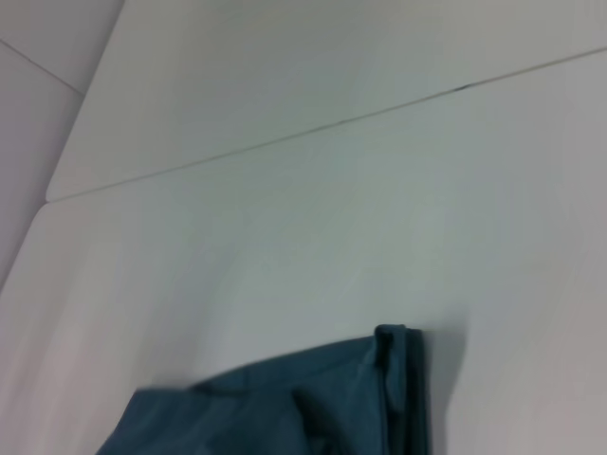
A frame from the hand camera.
Query: If I'm looking through this camera, how far away is the table near (332, 124)? Report lengths in millimetres. Number only.
Result: 511
Query: What is the Euclidean distance between the point at (369, 137) and the shirt near (313, 409)? Report lengths in millimetres. Number only.
Result: 219
Query: Is the point at (561, 125) more than 100 mm from where the picture was taken? (Y/N)
Result: Y
Query: What is the true 3D distance from the table near (332, 124) to the point at (244, 410)? Report lengths in millimetres. Number only.
Result: 253
Query: Find out if the point at (526, 282) is farther than 200 mm from the camera
(Y/N)
Result: Y
Query: how far is the point at (237, 116) from the point at (526, 282) in real life
Report lengths in millimetres. Number only.
Result: 388
Query: is the camera less than 200 mm away from the shirt near (313, 409)
(Y/N)
Result: N
Query: Let me check the distance from the point at (570, 270) to the point at (561, 125). Report lengths in millimetres. Number only.
Result: 99
